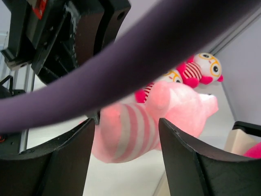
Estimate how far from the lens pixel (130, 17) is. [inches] That's 20.1 in.
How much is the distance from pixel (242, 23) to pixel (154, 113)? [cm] About 63.6 cm.
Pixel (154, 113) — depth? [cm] That's 17.5 cm.
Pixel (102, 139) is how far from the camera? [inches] It's 6.0 in away.
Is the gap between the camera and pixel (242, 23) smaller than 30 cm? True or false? False
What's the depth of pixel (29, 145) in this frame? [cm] 40.9 cm.
